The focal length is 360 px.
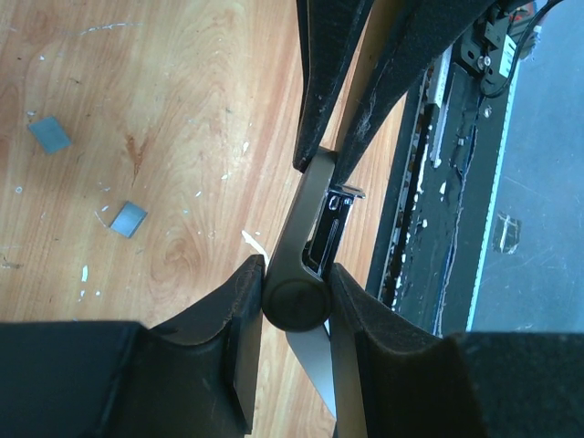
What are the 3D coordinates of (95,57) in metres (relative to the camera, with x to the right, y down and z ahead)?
(-0.112, -0.092, 0.195)

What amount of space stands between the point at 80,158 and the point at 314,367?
16.6 cm

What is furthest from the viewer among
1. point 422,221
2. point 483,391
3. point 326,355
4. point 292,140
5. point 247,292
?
point 422,221

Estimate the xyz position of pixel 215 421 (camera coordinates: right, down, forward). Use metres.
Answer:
(-0.016, 0.039, 0.069)

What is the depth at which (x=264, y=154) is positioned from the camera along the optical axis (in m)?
0.253

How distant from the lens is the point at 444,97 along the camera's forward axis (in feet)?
1.163

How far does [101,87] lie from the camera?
0.649 feet

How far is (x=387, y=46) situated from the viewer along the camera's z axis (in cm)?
8.0

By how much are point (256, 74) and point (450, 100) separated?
215mm

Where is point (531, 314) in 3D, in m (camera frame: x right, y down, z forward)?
(0.307, 0.121, 0.462)

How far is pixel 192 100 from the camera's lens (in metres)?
0.224

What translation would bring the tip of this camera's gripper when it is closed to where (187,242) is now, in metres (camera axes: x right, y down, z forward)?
(-0.070, -0.006, 0.078)

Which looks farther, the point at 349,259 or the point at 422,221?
the point at 422,221

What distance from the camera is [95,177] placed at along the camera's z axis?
199 mm

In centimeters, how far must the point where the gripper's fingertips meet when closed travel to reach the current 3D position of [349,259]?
15.7

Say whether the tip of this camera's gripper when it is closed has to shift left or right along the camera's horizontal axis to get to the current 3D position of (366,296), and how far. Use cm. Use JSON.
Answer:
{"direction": "right", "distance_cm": 2.0}

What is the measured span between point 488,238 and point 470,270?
0.154 ft

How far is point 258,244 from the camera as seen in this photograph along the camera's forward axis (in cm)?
25.4

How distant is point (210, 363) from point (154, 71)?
206mm

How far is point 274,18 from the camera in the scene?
0.825ft

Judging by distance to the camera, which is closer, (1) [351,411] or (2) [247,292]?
(1) [351,411]

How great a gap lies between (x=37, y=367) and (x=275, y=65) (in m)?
0.255

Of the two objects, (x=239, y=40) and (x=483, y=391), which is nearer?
(x=483, y=391)

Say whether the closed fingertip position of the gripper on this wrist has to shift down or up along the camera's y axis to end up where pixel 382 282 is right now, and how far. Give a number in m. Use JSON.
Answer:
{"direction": "down", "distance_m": 0.038}

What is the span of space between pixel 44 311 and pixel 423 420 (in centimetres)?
21.4

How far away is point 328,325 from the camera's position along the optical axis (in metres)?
0.131

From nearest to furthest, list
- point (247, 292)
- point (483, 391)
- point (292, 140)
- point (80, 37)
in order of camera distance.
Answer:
point (483, 391), point (247, 292), point (80, 37), point (292, 140)
